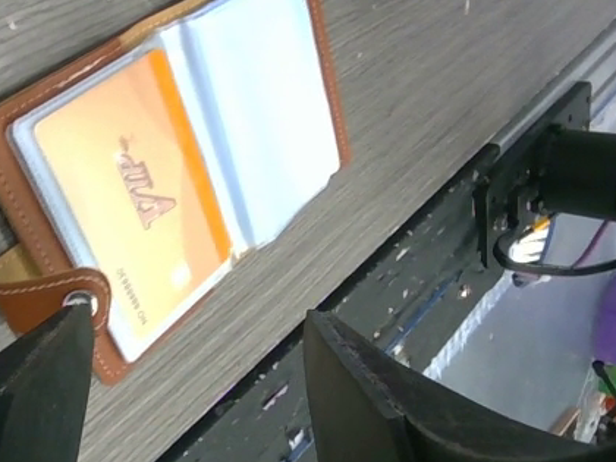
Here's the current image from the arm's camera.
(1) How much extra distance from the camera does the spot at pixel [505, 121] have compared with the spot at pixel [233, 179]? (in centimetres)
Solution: ~22.7 centimeters
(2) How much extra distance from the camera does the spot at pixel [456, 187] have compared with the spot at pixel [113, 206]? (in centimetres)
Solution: ~22.9 centimeters
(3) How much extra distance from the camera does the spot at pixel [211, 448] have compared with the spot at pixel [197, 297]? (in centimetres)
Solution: ~4.4 centimeters
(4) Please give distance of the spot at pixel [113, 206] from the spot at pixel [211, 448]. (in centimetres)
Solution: ~13.6 centimeters
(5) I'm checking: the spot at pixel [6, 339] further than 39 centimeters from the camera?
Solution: No
